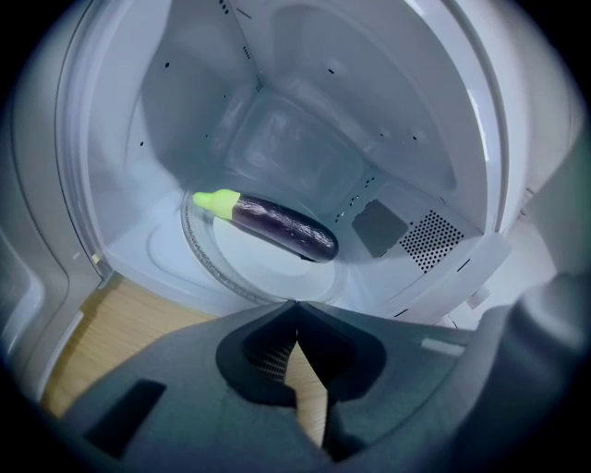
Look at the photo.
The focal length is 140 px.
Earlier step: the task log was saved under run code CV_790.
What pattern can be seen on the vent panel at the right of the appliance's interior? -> It has a grid of small dark round holes.
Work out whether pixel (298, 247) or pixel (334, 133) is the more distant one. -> pixel (334, 133)
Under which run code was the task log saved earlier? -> CV_790
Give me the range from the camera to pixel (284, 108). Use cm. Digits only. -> 19.9
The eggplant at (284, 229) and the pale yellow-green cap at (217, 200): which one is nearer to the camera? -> pale yellow-green cap
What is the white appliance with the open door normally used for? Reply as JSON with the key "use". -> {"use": "heating food"}
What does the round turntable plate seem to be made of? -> It seems to be made of clear glass.
